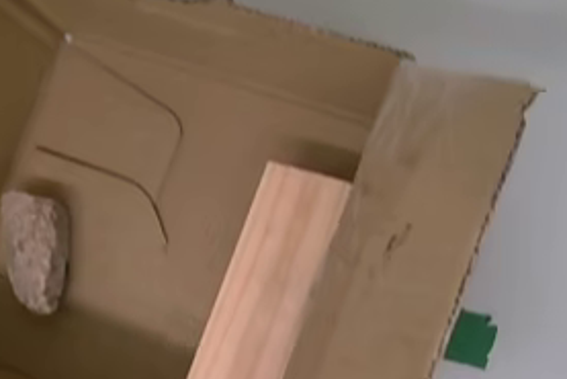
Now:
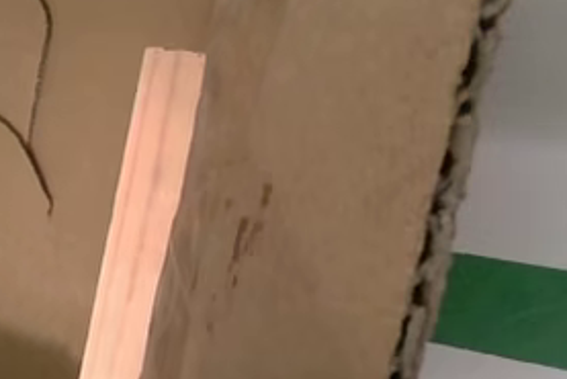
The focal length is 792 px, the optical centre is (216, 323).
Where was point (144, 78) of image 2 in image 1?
[265, 177]
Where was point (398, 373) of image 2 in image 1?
[468, 272]
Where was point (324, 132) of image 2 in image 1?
[438, 210]
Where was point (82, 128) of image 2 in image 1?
[195, 199]
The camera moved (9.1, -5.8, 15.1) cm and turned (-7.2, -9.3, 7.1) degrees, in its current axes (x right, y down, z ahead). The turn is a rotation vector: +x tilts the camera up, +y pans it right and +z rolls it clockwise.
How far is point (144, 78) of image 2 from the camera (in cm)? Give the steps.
In image 1: (265, 177)
Lens distortion: small
Without the rotation = (265, 177) rotated by (7.2, 9.3, -7.1) degrees = (374, 53)
Shift in x = 374 - 144 = 230 px
Pixels from centre = 374 - 216 = 158 px
Depth = (focal length * move right - pixels from centre * move ahead) / shift = (792 * 9.1 - 158 * 15.1) / 230 = (7207.2 - 2385.8) / 230 = 4821.4 / 230 = 21.0 cm
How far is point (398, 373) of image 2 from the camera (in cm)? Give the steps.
In image 1: (468, 272)
Lens distortion: small
Without the rotation = (468, 272) rotated by (7.2, 9.3, -7.1) degrees = (609, 121)
Shift in y = 121 - 373 = -252 px
Pixels from centre = 121 - 323 = -202 px
Depth = (focal length * move down - pixels from centre * move ahead) / shift = (792 * (-5.8) - (-202) * 15.1) / (-252) = (-4593.6 - (-3050.2)) / (-252) = -1543.4 / (-252) = 6.1 cm
